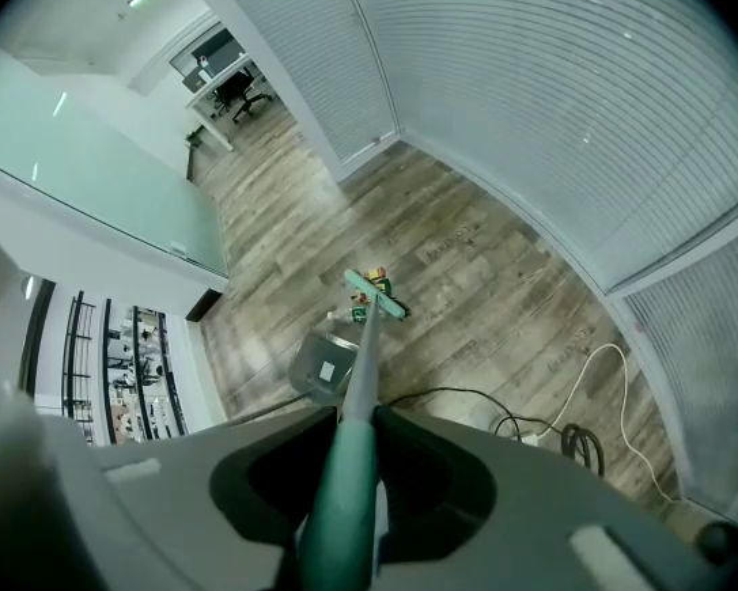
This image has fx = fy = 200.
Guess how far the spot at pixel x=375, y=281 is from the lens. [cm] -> 81.8 centimeters
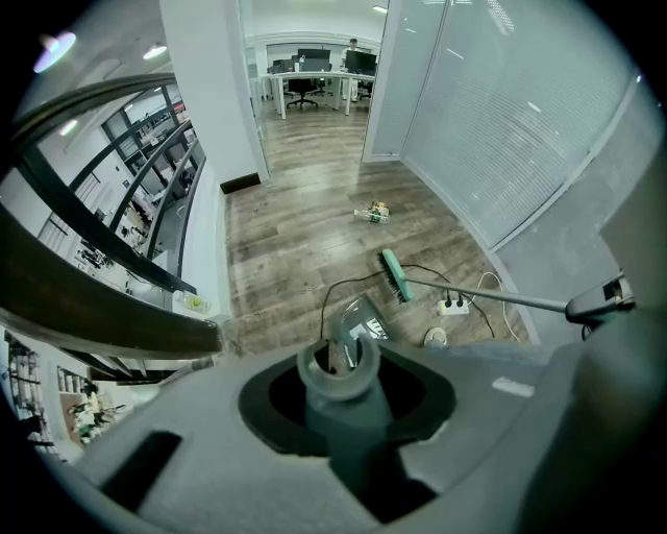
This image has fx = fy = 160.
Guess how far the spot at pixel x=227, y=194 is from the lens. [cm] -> 104.1 centimeters
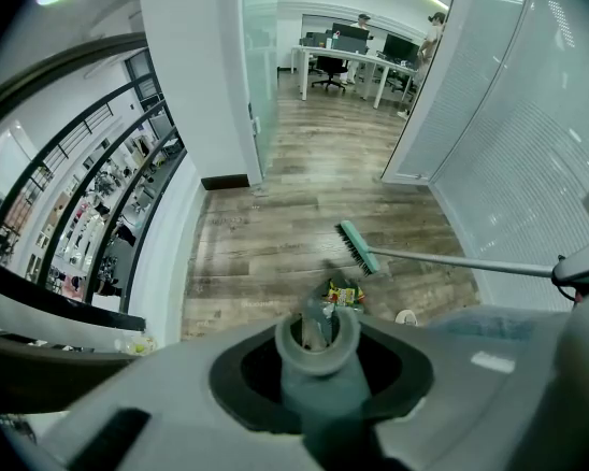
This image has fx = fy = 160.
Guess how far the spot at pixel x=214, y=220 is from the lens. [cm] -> 90.1 centimeters
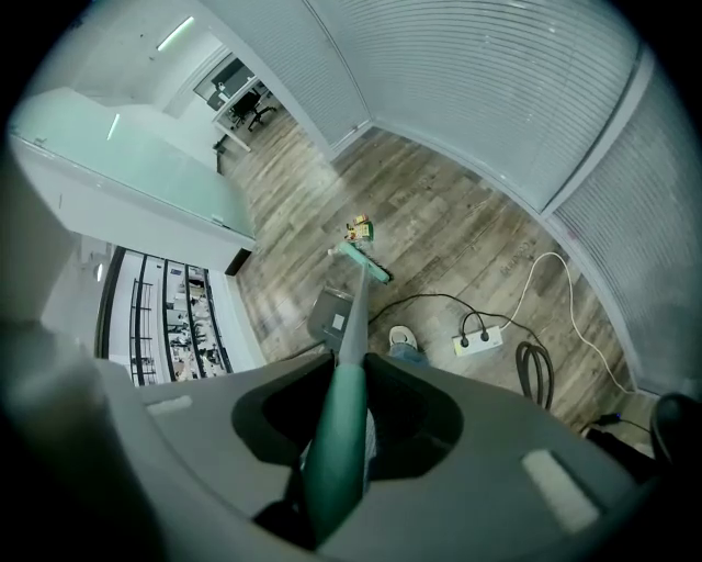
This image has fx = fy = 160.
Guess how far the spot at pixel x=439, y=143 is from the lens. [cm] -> 73.0 centimeters
